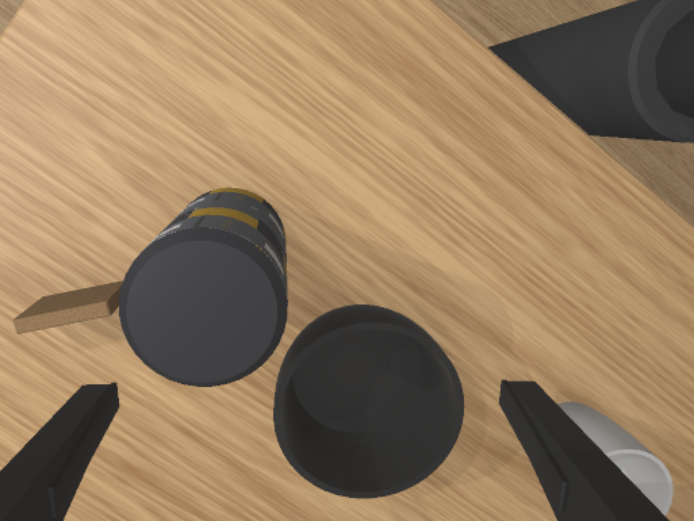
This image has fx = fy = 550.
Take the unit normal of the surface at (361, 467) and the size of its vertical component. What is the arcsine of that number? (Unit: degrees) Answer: Roughly 6°.
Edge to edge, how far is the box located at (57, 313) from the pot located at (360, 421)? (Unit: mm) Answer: Roughly 97mm.
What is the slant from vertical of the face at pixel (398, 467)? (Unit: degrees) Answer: Roughly 3°.
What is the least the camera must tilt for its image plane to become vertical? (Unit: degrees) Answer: Roughly 73°.
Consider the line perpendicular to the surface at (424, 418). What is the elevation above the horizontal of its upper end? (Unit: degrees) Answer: Roughly 12°.
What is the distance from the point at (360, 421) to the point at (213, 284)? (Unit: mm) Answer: Roughly 188mm.
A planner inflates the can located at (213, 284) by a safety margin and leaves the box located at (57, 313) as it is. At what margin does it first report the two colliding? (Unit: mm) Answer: Roughly 34mm.
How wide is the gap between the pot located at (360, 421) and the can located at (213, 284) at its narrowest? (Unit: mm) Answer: Roughly 29mm.
